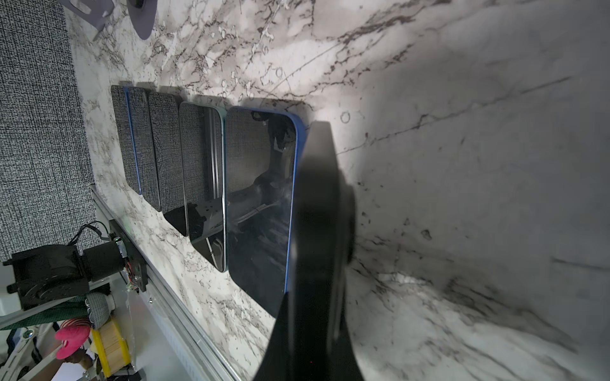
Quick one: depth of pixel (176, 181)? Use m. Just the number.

0.235

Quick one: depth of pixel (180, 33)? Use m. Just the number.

0.195

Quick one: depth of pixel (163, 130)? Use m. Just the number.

0.230

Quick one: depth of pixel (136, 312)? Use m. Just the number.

0.511

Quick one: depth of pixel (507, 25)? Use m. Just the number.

0.072

